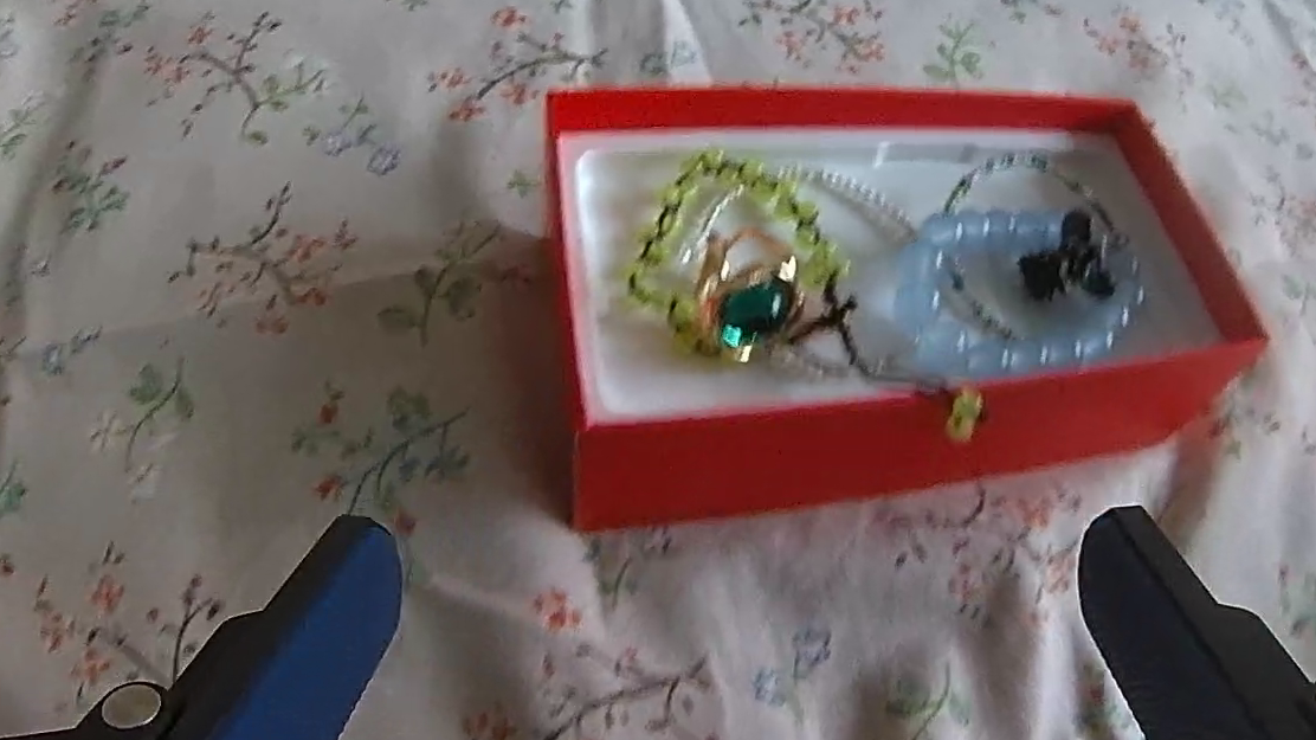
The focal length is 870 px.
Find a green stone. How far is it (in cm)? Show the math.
Position in the image: (754, 311)
Endpoints: (719, 325), (794, 300)
Apparent span = √((794 - 719)² + (325 - 300)²) = 79 px
Physical span ≈ 1.7 cm
Distance from the camera = focal length · physical span / apparent span = 870 · 1.7 / 79 = 18.7 cm
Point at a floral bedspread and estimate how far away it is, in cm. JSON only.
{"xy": [175, 258], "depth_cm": 21.9}
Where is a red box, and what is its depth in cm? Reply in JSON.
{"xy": [833, 450], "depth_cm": 18.5}
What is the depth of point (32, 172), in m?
0.241
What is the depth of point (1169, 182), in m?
0.239
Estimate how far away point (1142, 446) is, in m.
0.241
